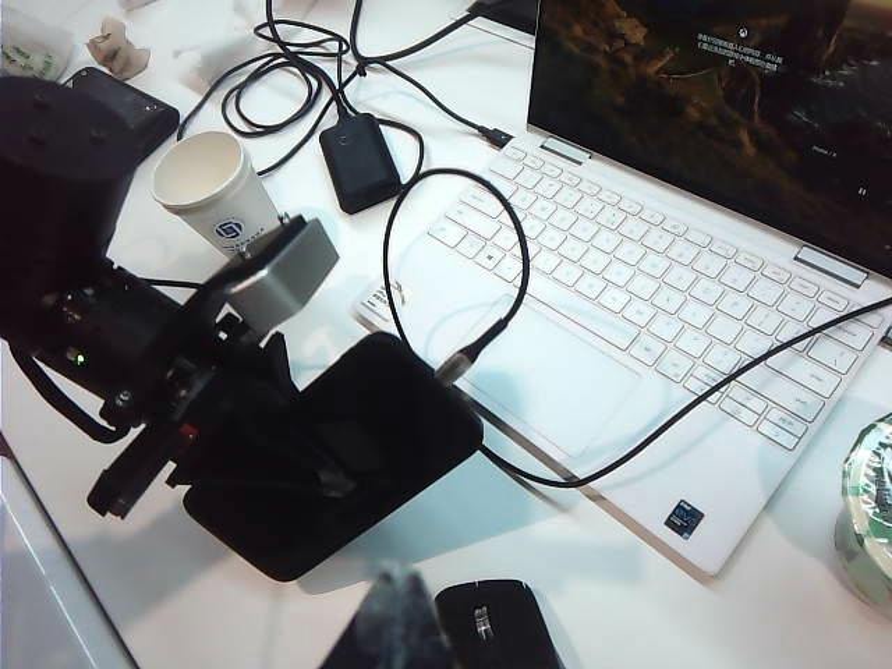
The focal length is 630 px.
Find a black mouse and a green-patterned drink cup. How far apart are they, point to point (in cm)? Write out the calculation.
Black mouse: at (491, 619), depth ≈ 32.7 cm
Green-patterned drink cup: at (862, 537), depth ≈ 24.6 cm
Difference across the image ≈ 15.5 cm
Depth difference = 32.7 − 24.6 = 8.1 cm
Distance = √(difference across the image² + depth difference²) = √(15.5² + 8.1²) = 17.5 cm
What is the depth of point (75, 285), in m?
0.28
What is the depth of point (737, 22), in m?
0.37
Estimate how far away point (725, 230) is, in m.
0.43
